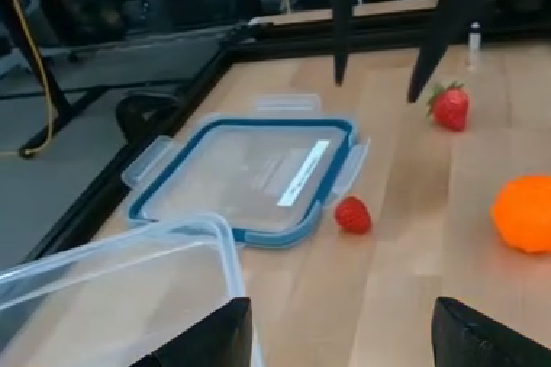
quick check: the lid at (x=261, y=167) left or right of the tool tip
Left
gripper has to go left to reach the strawberry at (x=351, y=213)? Reply YES or NO.
NO
Still short of the lid at (x=261, y=167) after the jaws advance 16 cm straight ahead? Reply YES or NO.
YES
What distance separates the strawberry at (x=351, y=213) from the camera?
33.4 cm
